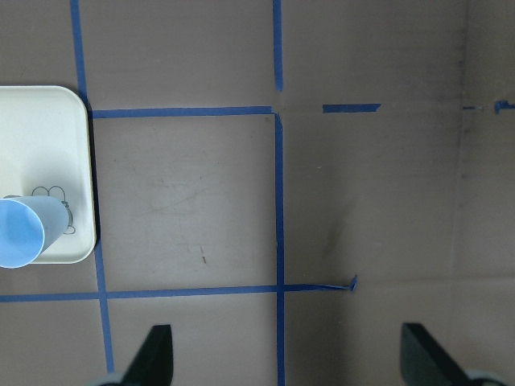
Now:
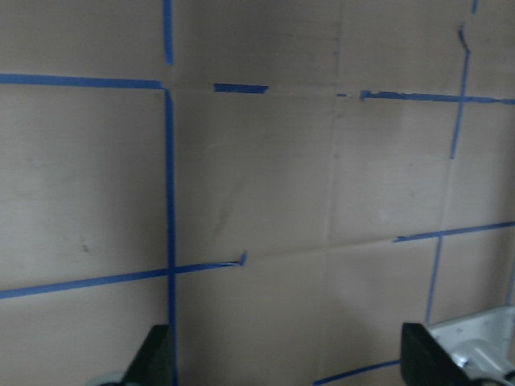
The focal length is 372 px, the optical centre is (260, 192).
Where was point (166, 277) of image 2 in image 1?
[275, 294]
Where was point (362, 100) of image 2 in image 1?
[496, 112]
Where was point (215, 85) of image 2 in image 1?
[323, 106]
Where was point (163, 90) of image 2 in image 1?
[273, 114]
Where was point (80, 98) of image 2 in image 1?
[202, 126]
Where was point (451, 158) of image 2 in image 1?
out of view
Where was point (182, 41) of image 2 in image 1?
[292, 67]
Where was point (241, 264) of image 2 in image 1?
[352, 288]
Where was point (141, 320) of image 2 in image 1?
[250, 333]
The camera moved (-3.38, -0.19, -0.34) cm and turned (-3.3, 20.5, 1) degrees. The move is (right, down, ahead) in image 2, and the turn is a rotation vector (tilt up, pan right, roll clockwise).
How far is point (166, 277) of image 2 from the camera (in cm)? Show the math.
In image 1: (275, 294)
Lens distortion: small
Corrected for the turn = (275, 294) rotated by (3.3, -20.5, -1) degrees = (140, 277)
Shift in x = 140 - 166 = -26 px
Pixels from centre = 140 - 260 = -120 px
Depth = (focal length * move right - pixels from centre * move ahead) / shift = (372 * (-3.38) - (-120) * (-0.34)) / (-26) = (-1257.36 - 40.8) / (-26) = -1298.16 / (-26) = 49.9 cm
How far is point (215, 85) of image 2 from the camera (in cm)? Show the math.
In image 1: (323, 106)
Lens distortion: small
Corrected for the turn = (323, 106) rotated by (3.3, -20.5, -1) degrees = (187, 82)
Shift in x = 187 - 215 = -28 px
Pixels from centre = 187 - 260 = -73 px
Depth = (focal length * move right - pixels from centre * move ahead) / shift = (372 * (-3.38) - (-73) * (-0.34)) / (-28) = (-1257.36 - 24.82) / (-28) = -1282.18 / (-28) = 45.8 cm
